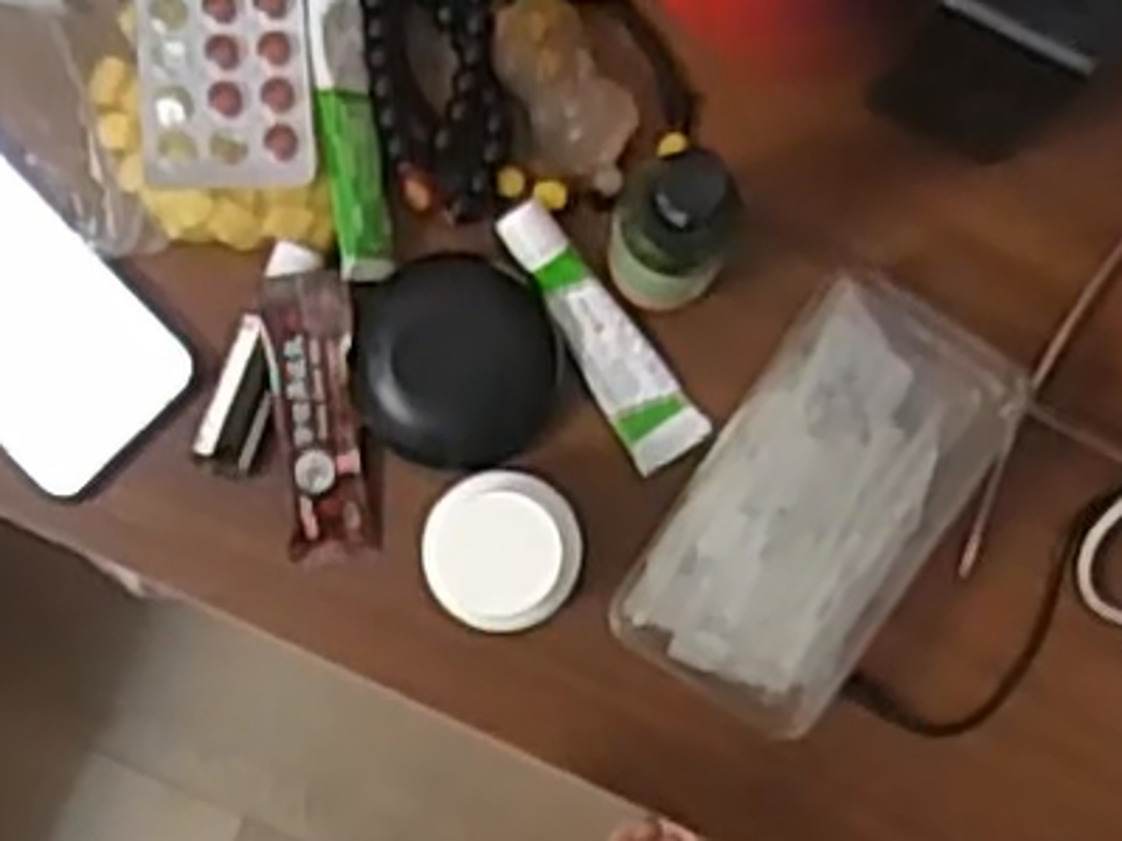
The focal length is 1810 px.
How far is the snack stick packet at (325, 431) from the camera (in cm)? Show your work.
Opposite edges: (299, 272), (338, 551)
Actual span ≈ 9.8 cm
Span in the image = √((338 - 299)² + (551 - 272)²) = 282 px
Distance = focal length · actual span / span in the image = 1810 · 9.8 / 282 = 62.9 cm
